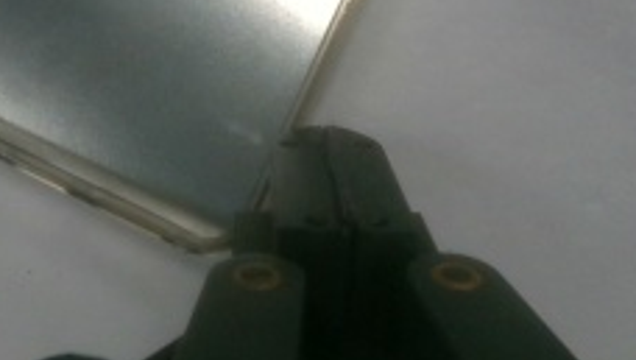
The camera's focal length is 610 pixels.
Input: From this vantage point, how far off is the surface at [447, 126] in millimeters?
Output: approximately 113 mm
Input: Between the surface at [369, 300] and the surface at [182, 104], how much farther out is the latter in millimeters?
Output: approximately 40 mm
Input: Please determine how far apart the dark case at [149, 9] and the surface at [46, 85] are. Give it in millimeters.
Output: approximately 26 mm
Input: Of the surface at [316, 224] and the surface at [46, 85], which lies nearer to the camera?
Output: the surface at [316, 224]
